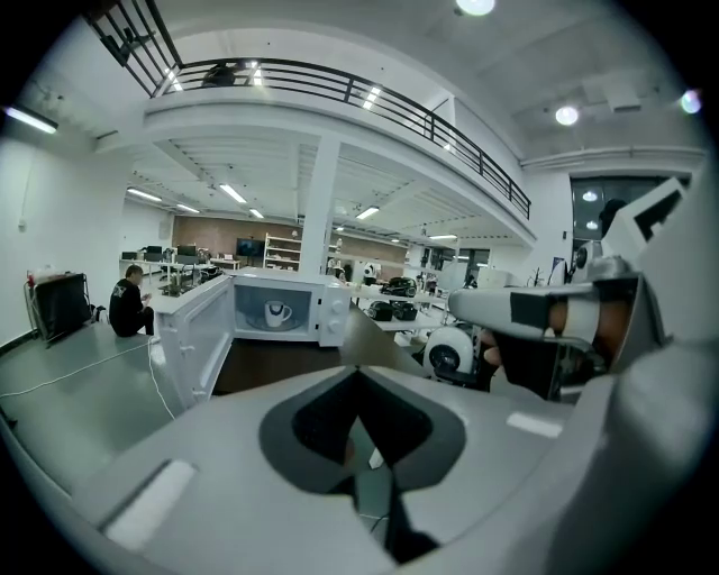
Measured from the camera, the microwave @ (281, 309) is 0.60 m away.
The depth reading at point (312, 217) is 1.49 m.
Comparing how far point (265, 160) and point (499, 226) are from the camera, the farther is point (499, 226).
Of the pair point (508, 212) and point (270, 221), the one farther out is point (270, 221).
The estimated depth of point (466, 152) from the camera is 2.14 m.
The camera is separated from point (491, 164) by 2.39 m.
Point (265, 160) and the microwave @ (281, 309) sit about 2.89 m from each other.
